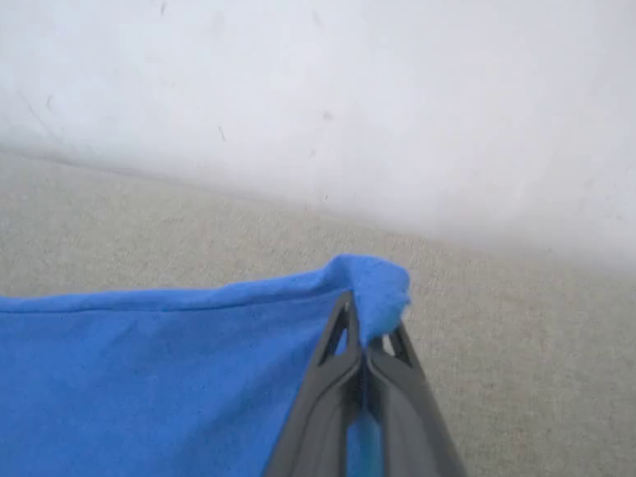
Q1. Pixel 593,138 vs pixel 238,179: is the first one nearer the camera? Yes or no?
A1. Yes

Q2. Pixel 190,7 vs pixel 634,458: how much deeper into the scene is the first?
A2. 159 mm

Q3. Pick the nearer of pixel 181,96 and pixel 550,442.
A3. Pixel 550,442

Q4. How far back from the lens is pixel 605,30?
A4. 280 mm

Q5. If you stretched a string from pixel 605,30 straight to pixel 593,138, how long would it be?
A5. 94 mm

